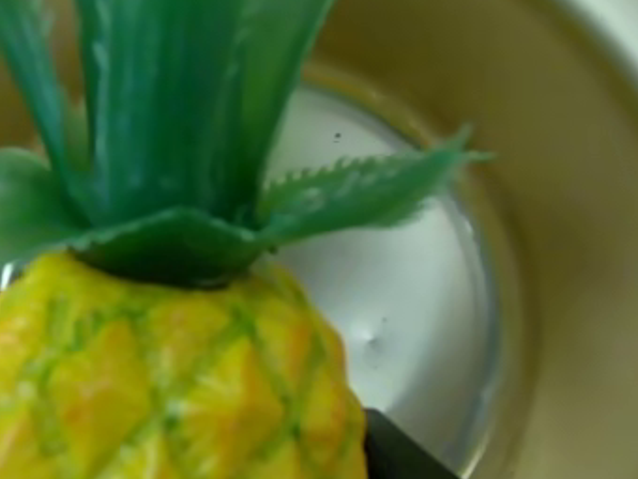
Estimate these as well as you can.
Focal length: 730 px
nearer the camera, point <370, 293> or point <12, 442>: point <12, 442>
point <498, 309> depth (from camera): 171 millimetres
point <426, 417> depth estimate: 173 millimetres
